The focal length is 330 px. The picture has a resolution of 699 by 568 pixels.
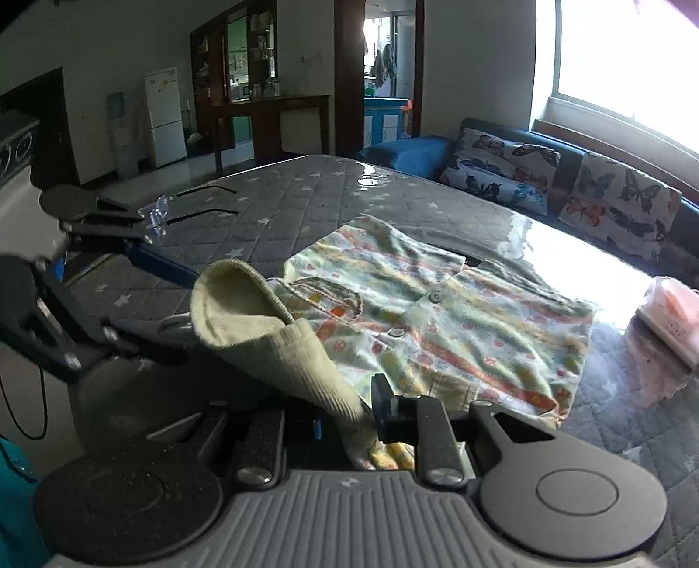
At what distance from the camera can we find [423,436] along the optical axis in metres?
0.07

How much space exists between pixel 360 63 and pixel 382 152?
1.55 m

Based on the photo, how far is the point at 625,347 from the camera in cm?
26.1

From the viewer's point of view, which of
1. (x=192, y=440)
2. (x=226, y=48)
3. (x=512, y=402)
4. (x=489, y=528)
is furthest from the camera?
(x=226, y=48)

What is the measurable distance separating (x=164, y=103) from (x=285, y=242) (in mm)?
4539

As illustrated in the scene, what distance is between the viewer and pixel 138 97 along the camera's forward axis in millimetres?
3168

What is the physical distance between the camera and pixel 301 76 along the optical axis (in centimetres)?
246.9

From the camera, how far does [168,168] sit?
3.63 m

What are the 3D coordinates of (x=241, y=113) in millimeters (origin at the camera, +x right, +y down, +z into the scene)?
(-994, -1746, 2516)

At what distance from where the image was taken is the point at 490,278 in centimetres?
35.4

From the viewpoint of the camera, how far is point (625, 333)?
0.28 meters

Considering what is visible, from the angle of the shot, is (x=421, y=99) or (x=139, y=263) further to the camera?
(x=421, y=99)

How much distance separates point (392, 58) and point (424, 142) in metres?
2.75

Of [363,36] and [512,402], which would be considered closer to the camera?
[512,402]

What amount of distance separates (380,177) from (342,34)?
237.5 centimetres

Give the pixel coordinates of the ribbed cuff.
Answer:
(279, 349)

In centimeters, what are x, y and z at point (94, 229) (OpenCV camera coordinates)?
(-16.9, -4.8, 16.2)

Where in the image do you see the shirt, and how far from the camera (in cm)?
(437, 323), 29.7 cm

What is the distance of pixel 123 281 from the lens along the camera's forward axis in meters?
0.36
